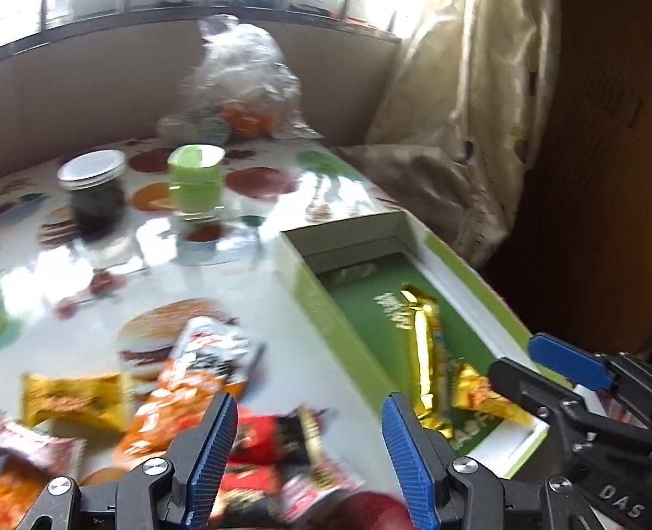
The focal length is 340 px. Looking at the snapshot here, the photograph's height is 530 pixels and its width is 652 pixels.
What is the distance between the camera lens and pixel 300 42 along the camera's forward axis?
0.56m

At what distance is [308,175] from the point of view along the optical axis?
1.436 feet

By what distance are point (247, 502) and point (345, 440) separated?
8.3cm

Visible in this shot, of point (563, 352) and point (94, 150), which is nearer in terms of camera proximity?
point (563, 352)

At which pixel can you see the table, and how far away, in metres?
[89, 286], 0.234 metres

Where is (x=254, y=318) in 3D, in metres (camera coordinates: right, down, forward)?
(-0.053, 0.039, 0.247)

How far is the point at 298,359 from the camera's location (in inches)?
9.01

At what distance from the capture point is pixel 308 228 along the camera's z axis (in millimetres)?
285

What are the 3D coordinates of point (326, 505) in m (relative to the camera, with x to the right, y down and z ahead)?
(0.002, 0.135, 0.157)

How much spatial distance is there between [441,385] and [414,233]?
171 mm

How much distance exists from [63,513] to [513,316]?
0.31 meters

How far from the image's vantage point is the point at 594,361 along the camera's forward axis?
0.14 meters

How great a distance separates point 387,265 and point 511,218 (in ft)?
1.59

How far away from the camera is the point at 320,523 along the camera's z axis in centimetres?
14.8

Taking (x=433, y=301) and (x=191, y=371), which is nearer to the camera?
(x=191, y=371)

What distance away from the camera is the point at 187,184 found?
296 millimetres

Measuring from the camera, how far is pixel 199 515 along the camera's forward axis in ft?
0.20

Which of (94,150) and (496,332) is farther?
(94,150)
